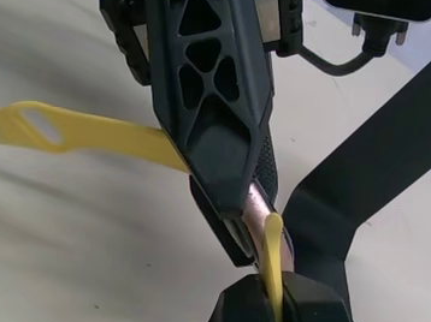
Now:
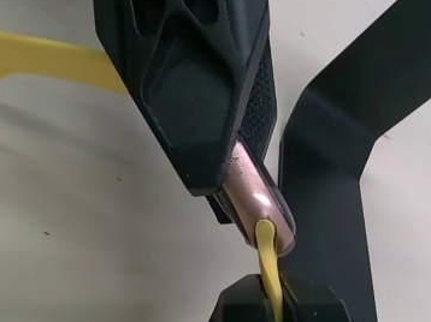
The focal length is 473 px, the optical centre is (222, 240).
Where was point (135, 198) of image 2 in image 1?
[161, 279]
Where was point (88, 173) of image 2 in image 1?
[125, 259]
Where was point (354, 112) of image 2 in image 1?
[336, 205]
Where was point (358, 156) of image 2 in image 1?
[342, 241]
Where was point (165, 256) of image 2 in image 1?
out of view
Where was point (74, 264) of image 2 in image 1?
out of view
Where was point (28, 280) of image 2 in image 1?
out of view
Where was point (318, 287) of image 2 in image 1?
on the gripper
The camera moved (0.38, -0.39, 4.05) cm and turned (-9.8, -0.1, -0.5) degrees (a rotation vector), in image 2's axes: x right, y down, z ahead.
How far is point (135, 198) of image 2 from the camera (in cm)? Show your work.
Match in image 1: (161, 279)
Lens distortion: small
With the camera's turn undone = (161, 279) rotated by (9.8, 0.1, 0.5) degrees = (162, 197)
Parallax in x = 162 - 135 = 27 px
Pixels from centre = 162 - 222 = -60 px
Depth = (focal length × move right - pixels from centre × move ahead) / parallax = (473 × 0.38 - (-60) × 4.05) / 27 = (179.74 - (-243)) / 27 = 422.74 / 27 = 15.7 cm
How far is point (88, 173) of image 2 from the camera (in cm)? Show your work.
Match in image 1: (125, 259)
Lens distortion: small
With the camera's turn undone = (125, 259) rotated by (9.8, 0.1, 0.5) degrees = (125, 177)
Parallax in x = 125 - 88 = 37 px
Pixels from centre = 125 - 222 = -97 px
Depth = (focal length × move right - pixels from centre × move ahead) / parallax = (473 × 0.38 - (-97) × 4.05) / 37 = (179.74 - (-392.85)) / 37 = 572.59 / 37 = 15.5 cm
